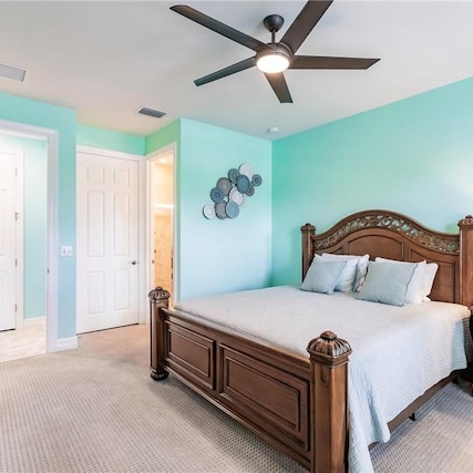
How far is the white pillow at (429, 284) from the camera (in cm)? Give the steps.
Endpoints: (432, 262), (424, 301)
Actual span ≈ 37.7 cm
Span in the image = √((432 - 424)² + (301 - 262)²) = 40 px
Focal length ≈ 330 px
Depth = focal length × actual span / span in the image = 330 × 37.7 / 40 = 311.0 cm
